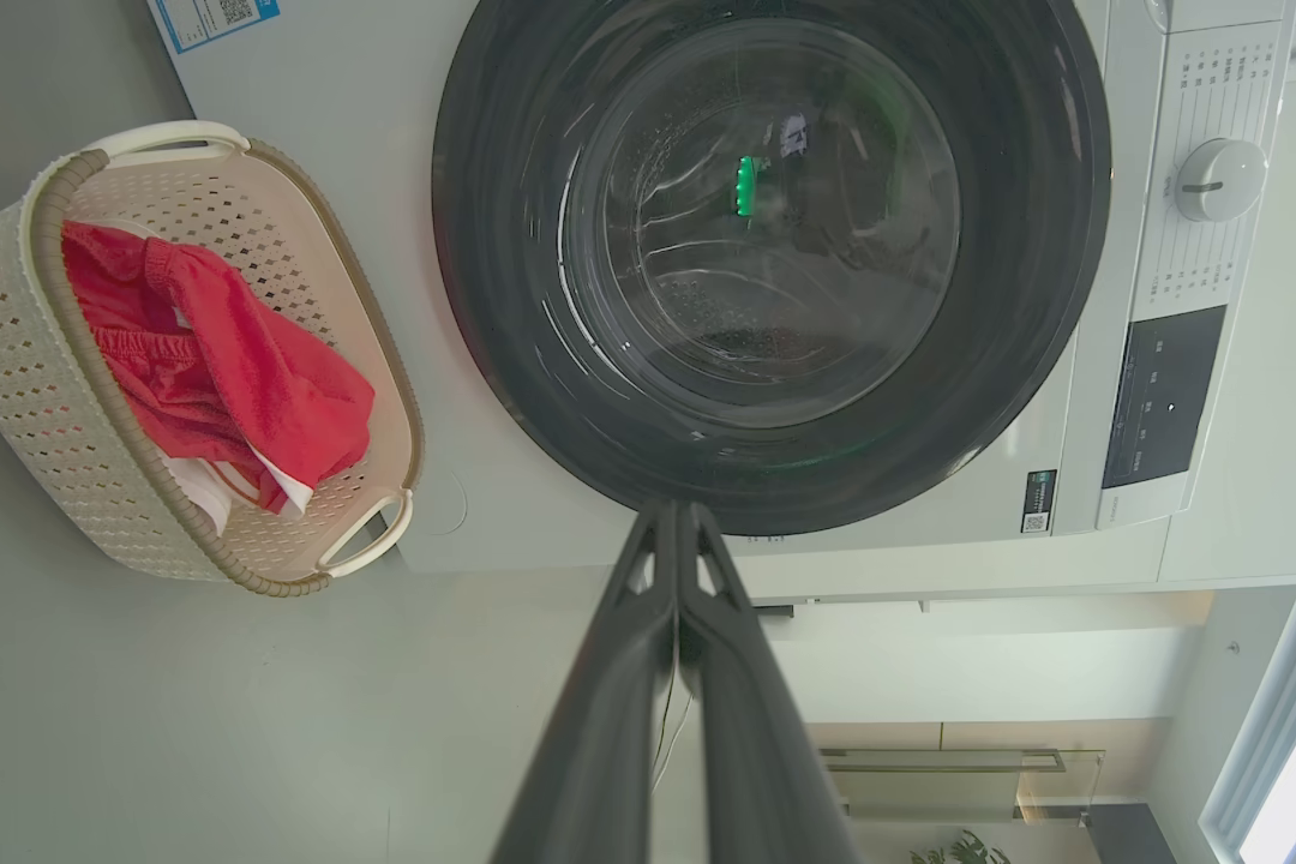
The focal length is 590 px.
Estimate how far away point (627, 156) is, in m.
0.46
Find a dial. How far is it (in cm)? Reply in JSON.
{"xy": [1221, 180], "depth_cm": 39.6}
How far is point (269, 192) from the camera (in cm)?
41.0
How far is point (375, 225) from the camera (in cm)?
47.2
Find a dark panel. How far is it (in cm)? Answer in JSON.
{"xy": [1158, 396], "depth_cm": 46.7}
